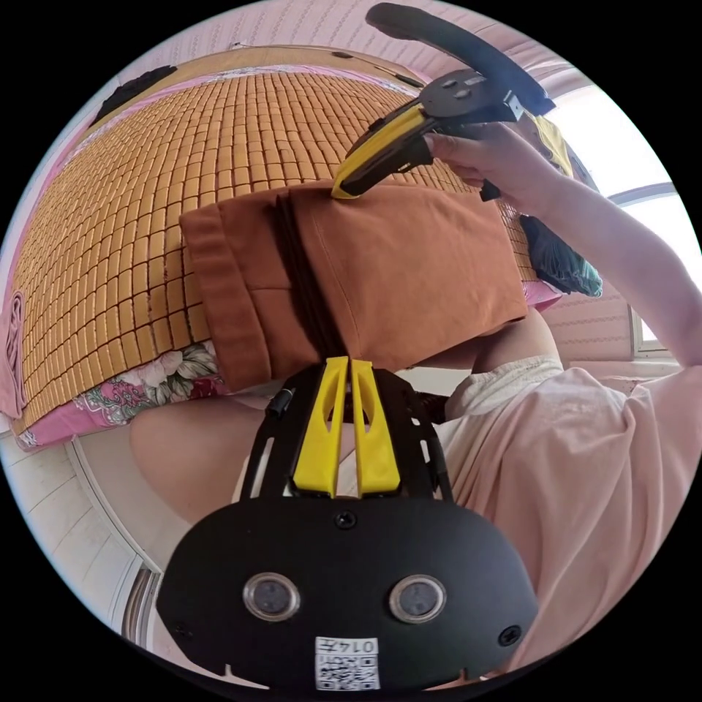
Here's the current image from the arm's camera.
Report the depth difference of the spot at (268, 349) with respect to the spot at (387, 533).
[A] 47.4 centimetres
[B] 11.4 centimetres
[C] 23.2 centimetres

B

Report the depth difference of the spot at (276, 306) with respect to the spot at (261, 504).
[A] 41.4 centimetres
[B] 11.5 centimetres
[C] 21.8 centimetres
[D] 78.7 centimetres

B

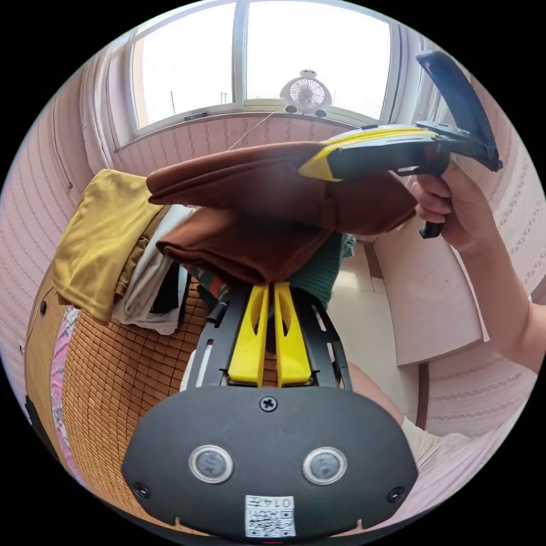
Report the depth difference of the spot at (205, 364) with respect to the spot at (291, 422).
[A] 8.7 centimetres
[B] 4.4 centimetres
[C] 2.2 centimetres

C

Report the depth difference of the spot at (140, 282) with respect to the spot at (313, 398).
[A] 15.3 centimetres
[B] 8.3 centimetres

A

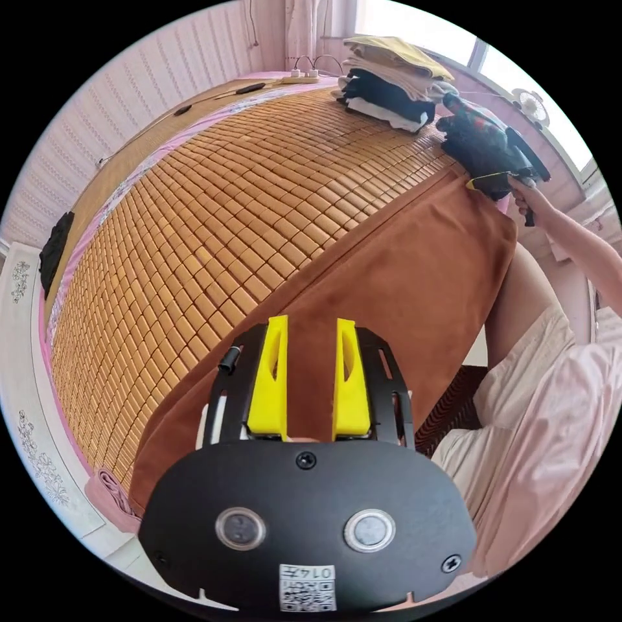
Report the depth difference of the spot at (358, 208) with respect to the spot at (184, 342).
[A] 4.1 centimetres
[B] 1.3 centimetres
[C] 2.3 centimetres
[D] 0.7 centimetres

A

